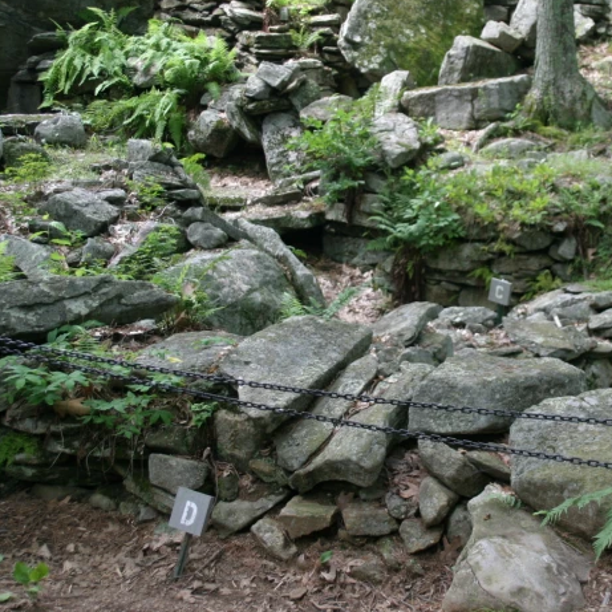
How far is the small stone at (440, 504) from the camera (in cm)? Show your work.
Endpoints: (450, 490), (425, 525)
Actual size ≈ 25.2 cm
Size in the image = √((450 − 425)² + (525 − 490)²) = 43 px
Focal length ≈ 740 px
Distance from the camera = focal length × actual size / size in the image = 740 × 25.2 / 43 = 433.7 cm
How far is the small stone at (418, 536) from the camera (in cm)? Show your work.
Endpoints: (398, 533), (442, 533)
Actual size ≈ 24.9 cm
Size in the image = 442 − 398 = 44 px
Distance from the camera = focal length × actual size / size in the image = 740 × 24.9 / 44 = 418.8 cm
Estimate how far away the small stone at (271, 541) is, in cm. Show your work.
Endpoints: (258, 520), (289, 560)
Actual size ≈ 29.3 cm
Size in the image = √((289 − 258)² + (560 − 520)²) = 51 px
Distance from the camera = focal length × actual size / size in the image = 740 × 29.3 / 51 = 425.1 cm
